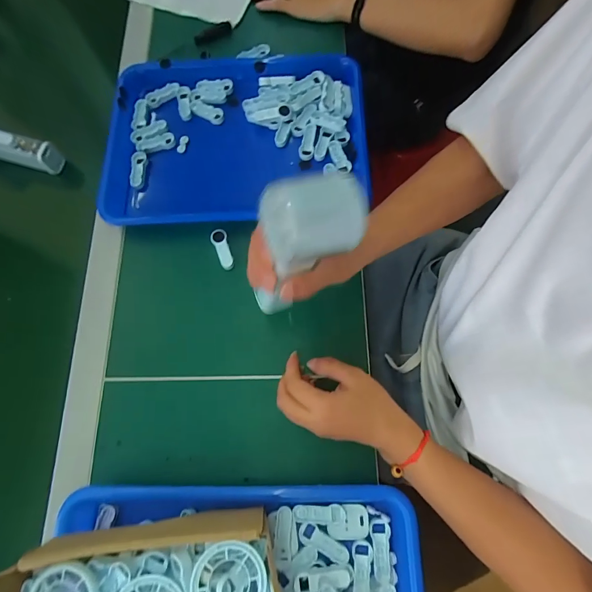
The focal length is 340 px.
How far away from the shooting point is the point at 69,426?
0.418 meters

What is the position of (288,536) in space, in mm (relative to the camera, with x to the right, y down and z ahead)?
(-7, 231, 330)

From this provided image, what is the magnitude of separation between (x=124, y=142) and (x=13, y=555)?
0.789 meters

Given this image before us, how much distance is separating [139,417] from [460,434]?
13.02 inches

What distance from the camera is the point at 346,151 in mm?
444

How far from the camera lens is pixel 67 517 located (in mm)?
317

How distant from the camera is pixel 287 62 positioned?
1.508 feet

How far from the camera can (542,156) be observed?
10.33 inches

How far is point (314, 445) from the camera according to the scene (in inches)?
14.52

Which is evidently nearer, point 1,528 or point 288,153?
point 288,153

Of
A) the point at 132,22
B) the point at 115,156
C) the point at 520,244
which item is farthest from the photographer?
the point at 132,22

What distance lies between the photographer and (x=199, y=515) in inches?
12.89

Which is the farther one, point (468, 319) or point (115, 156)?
point (115, 156)

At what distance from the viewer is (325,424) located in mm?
320

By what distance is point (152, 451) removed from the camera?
14.45 inches

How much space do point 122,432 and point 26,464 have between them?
542 millimetres

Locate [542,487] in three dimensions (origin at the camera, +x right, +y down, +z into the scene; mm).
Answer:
(154, 120, 215)

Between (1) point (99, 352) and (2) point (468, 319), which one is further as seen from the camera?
(1) point (99, 352)

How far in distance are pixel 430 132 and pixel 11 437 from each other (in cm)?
111.8

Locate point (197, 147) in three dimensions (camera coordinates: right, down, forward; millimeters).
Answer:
(-131, -199, 460)

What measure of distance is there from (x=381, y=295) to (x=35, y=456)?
789 mm

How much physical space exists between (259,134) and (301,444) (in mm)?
390

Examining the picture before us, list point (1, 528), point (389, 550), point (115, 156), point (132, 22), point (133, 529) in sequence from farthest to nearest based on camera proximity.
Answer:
point (1, 528), point (132, 22), point (115, 156), point (389, 550), point (133, 529)
